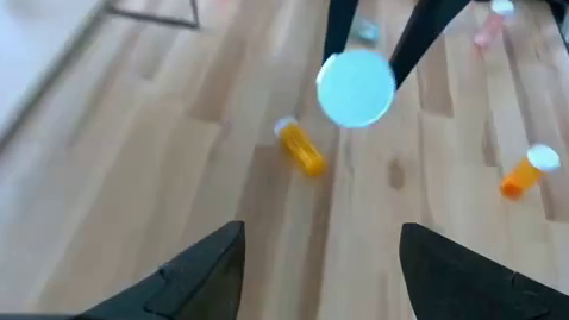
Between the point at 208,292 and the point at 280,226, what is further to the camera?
the point at 280,226

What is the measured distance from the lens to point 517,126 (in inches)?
18.08

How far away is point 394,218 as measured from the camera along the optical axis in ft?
1.24

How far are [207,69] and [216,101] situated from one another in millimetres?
56

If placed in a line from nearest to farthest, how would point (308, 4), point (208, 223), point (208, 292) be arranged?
point (208, 292) → point (208, 223) → point (308, 4)

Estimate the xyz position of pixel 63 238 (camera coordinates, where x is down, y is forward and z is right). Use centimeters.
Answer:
(7.0, 34.6, -19.7)

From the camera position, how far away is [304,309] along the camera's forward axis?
0.32m

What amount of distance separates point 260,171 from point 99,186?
156 millimetres

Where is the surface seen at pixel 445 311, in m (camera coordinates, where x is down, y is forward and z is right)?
(0.033, 0.080, 0.035)

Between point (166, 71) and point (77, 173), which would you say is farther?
point (166, 71)

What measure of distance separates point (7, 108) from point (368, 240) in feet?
1.33

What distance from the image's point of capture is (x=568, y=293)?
13.52 inches

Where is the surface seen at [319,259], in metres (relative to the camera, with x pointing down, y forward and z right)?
(0.092, 0.349, 0.032)

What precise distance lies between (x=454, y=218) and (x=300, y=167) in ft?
0.54

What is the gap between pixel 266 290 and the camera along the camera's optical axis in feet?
1.08

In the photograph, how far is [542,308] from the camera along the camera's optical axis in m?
0.06

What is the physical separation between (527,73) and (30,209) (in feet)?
2.02

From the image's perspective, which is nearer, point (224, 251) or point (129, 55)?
point (224, 251)

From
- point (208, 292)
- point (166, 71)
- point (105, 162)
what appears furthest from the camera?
point (166, 71)

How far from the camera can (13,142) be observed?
39.9cm

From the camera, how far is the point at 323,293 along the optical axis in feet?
1.09

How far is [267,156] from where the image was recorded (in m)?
0.41

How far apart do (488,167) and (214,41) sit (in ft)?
1.21
